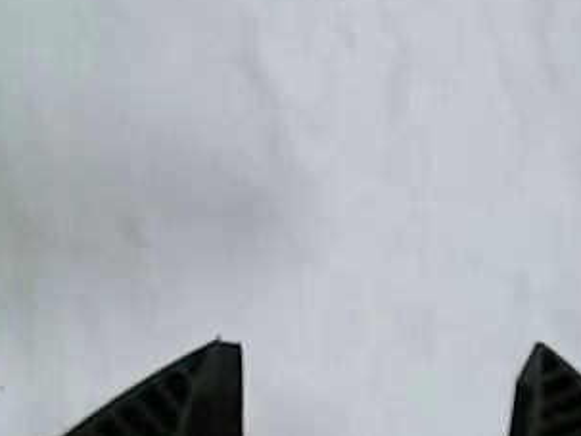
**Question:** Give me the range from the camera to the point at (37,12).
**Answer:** 178 mm.

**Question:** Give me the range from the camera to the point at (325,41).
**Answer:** 174 mm.

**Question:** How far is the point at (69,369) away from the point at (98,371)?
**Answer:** 6 mm.

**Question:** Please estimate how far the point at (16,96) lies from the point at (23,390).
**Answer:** 63 mm.

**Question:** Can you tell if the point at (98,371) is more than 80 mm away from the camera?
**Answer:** Yes.

